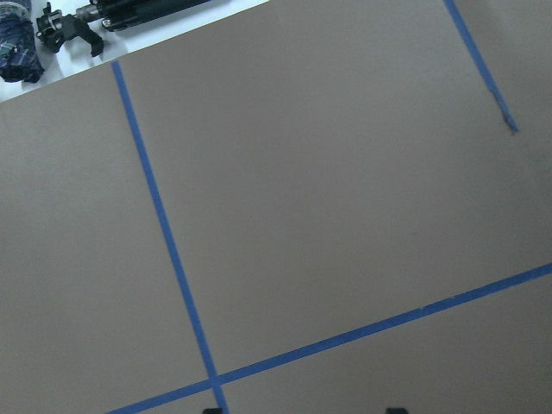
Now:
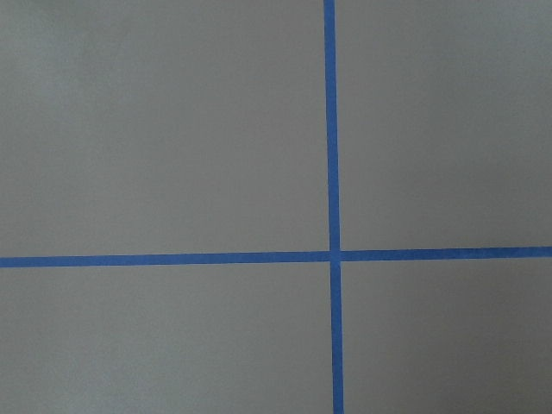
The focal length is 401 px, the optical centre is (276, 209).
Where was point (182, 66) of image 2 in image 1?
[52, 261]
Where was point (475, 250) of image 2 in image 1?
[327, 341]
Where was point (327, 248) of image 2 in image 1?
[206, 377]
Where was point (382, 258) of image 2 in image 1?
[252, 372]
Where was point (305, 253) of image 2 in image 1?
[187, 387]
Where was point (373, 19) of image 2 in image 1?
[189, 180]
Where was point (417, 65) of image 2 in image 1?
[233, 204]
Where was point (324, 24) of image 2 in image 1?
[153, 195]
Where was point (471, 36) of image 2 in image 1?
[268, 169]
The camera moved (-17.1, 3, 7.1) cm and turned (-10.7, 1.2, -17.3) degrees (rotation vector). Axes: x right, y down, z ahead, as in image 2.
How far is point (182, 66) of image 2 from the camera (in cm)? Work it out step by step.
Match in image 1: (52, 261)
Lens distortion: small
Corrected for the turn = (52, 261) rotated by (10.7, -1.2, 17.3) degrees = (45, 115)
Shift in x = 45 - 182 = -137 px
Pixels from centre = 45 - 276 = -231 px
Depth = (focal length * move right - pixels from centre * move ahead) / shift = (401 * (-17.1) - (-231) * 7.1) / (-137) = (-6857.1 - (-1640.1)) / (-137) = -5217 / (-137) = 38.1 cm
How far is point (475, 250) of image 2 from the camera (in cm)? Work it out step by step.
Match in image 1: (327, 341)
Lens distortion: small
Corrected for the turn = (327, 341) rotated by (10.7, -1.2, 17.3) degrees = (288, 270)
Shift in x = 288 - 475 = -187 px
Pixels from centre = 288 - 276 = 12 px
Depth = (focal length * move right - pixels from centre * move ahead) / shift = (401 * (-17.1) - 12 * 7.1) / (-187) = (-6857.1 - 85.2) / (-187) = -6942.3 / (-187) = 37.1 cm
